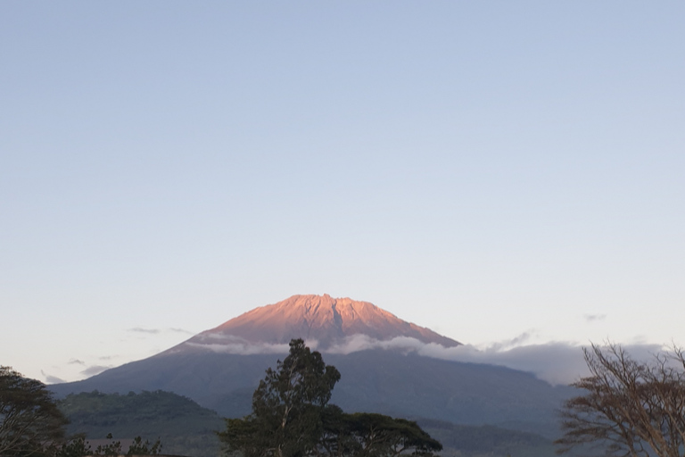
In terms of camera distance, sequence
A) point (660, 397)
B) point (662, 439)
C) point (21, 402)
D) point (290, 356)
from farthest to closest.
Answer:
point (21, 402) → point (290, 356) → point (660, 397) → point (662, 439)

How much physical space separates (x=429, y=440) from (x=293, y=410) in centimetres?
1298

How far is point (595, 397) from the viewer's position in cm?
4700

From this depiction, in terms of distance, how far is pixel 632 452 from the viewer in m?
41.7

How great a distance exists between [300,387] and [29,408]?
24.2m

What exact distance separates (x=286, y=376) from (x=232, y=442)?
782 cm

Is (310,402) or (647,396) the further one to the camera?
(310,402)

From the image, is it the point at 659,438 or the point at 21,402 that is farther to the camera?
the point at 21,402

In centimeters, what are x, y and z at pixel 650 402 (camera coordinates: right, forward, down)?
(1743, 4131, 981)

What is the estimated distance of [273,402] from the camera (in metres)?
48.9

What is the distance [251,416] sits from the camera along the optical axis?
179 feet

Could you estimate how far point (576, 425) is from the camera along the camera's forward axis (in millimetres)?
52188

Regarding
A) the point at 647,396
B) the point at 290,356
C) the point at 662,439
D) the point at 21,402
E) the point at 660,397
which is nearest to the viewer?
the point at 662,439

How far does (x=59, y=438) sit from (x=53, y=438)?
322 centimetres

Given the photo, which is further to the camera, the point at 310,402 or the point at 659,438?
the point at 310,402

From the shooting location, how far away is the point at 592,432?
4984 cm

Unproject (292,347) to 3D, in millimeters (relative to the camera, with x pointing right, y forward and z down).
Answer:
(-3464, 50219, 8186)

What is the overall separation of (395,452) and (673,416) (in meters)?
25.9

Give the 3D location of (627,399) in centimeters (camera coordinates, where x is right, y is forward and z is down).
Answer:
(1289, 3303, 772)

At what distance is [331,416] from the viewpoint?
5116cm

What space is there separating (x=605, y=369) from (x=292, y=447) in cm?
2310

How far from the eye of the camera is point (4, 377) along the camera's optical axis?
57375mm

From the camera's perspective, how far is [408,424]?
55.8 meters
